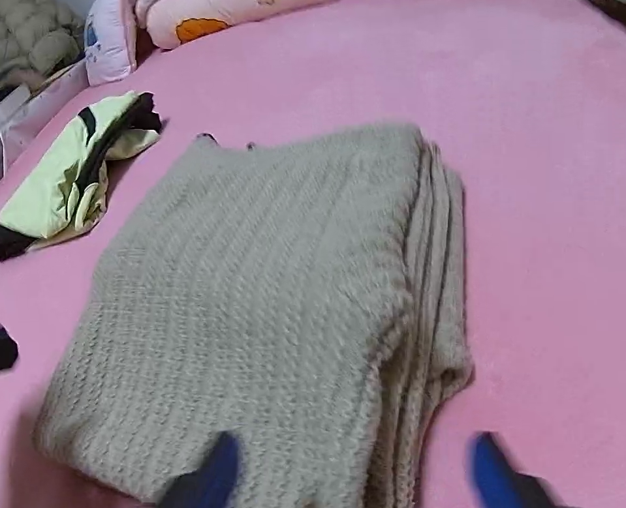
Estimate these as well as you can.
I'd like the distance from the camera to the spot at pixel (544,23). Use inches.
23.3 in
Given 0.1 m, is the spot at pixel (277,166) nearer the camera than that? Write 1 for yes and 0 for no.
0
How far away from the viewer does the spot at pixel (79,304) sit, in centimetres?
35.4 cm
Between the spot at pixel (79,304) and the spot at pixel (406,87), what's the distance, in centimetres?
44.8 cm
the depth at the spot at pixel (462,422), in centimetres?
17.3 cm
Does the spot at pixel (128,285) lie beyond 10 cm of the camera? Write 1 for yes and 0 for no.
1
